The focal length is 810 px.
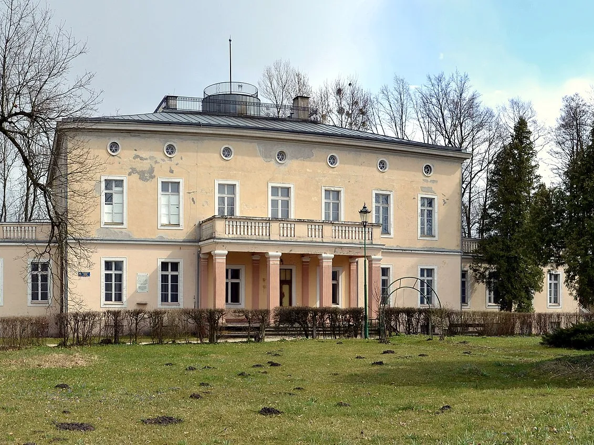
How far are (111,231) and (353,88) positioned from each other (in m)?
22.9

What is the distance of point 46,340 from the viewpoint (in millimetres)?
22443

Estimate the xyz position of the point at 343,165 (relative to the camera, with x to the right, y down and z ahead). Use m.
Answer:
(1.88, -2.30, 32.73)

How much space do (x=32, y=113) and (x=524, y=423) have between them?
44.0ft

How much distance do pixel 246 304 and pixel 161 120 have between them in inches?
308

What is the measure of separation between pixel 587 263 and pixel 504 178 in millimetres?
22697

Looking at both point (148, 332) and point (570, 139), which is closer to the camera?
point (148, 332)

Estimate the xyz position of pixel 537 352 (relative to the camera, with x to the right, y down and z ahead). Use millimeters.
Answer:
(5878, 3179, 19996)

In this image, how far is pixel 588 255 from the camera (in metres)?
14.3

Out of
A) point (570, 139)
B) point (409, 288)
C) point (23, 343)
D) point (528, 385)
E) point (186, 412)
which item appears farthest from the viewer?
point (570, 139)

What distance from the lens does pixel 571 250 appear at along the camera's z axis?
14589mm

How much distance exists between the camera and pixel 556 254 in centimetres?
1565

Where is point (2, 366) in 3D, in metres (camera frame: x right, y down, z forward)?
(-5.96, 2.92, 16.22)

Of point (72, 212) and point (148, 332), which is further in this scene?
point (72, 212)

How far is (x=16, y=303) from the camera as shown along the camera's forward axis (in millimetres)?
28993

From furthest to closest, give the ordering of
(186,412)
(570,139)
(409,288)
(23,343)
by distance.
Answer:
(570,139) > (409,288) > (23,343) > (186,412)

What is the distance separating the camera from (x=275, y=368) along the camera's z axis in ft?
53.3

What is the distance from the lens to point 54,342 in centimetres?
2245

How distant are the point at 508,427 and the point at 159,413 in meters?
4.24

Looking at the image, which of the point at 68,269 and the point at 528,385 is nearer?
the point at 528,385

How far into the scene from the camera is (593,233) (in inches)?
561

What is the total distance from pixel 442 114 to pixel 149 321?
91.0 ft

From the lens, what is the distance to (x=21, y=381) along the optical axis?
44.7 ft
